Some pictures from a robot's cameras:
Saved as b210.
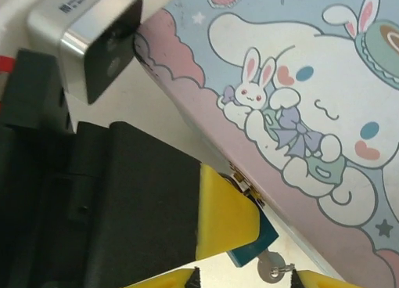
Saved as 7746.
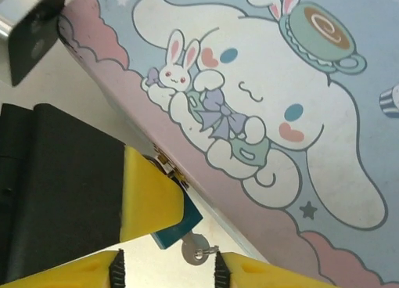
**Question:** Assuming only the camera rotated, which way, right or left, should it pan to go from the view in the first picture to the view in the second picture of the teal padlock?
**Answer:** right

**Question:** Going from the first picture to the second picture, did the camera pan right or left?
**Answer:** right

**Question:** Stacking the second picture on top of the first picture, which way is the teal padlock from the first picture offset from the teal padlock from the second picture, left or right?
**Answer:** right

